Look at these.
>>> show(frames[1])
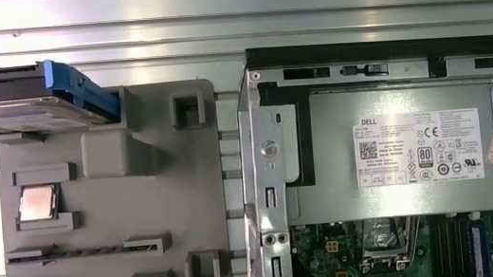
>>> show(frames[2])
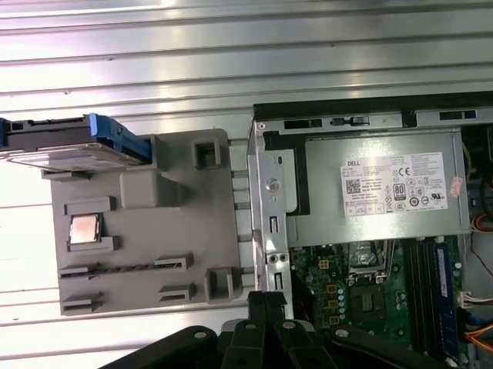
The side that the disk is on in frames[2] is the left.
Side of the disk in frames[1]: left.
